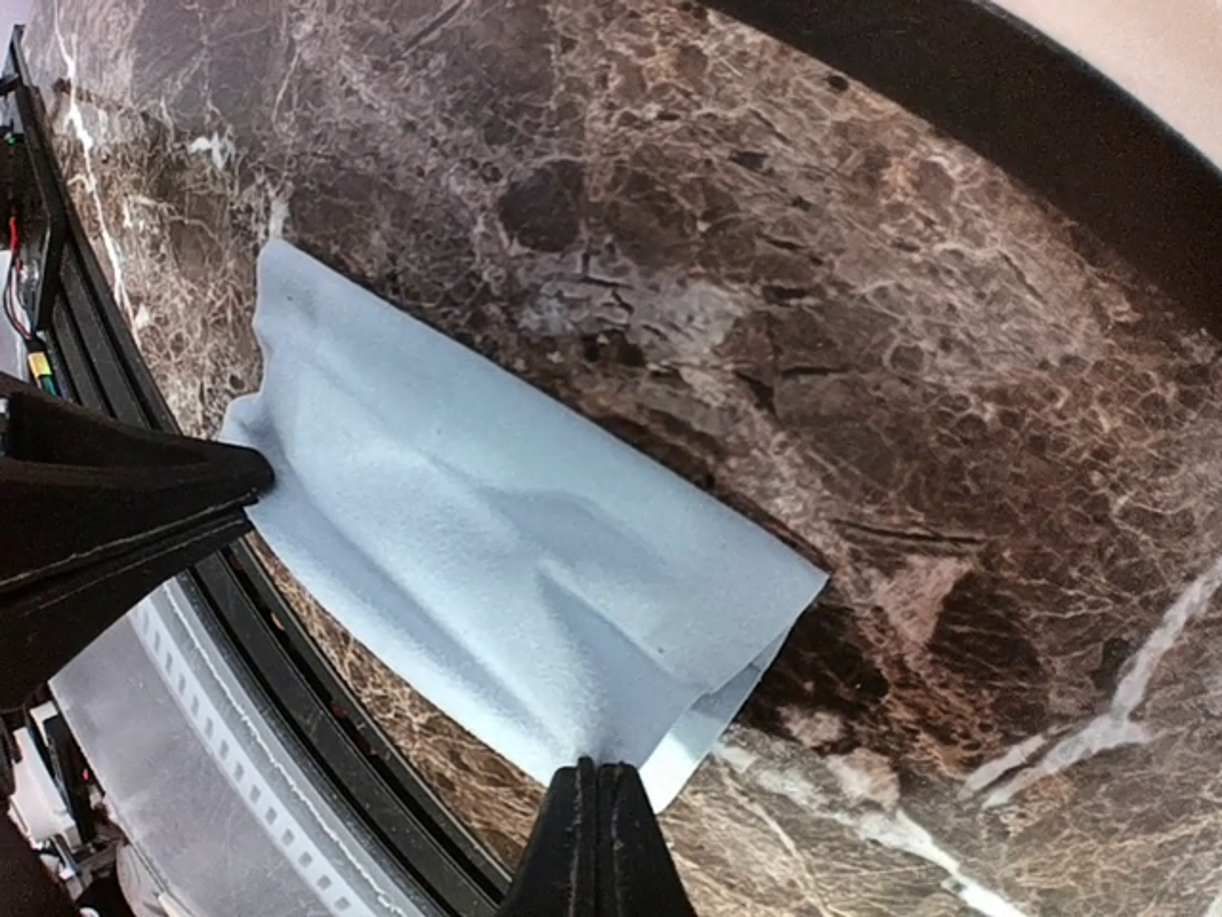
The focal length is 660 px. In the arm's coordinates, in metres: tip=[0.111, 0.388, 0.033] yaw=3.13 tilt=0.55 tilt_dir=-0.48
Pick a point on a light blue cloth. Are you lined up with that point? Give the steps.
Light blue cloth: at (554, 587)
Where the gripper would land: (630, 751)
Gap right in the image ≈ -0.015 m
Gap up in the image ≈ 0.028 m
Image right, in the arm's axes = (cos(yaw), sin(yaw)) = (cos(3.13), sin(3.13)) = (-1.000, 0.012)
Image up, in the arm's axes = (-sin(yaw), cos(yaw)) = (-0.012, -1.000)
Move = gap right × image right + gap up × image up = -0.015 × (-1.000, 0.012) + 0.028 × (-0.012, -1.000) = (0.015, -0.028) m
Target = tip + move = (0.111, 0.388) + (0.015, -0.028) = (0.126, 0.360) m
Length of the move = √(0.015² + (-0.028)²) = 0.032 m
Lined up (within 0.02 m)? 0.032 ≥ 0.02, so no
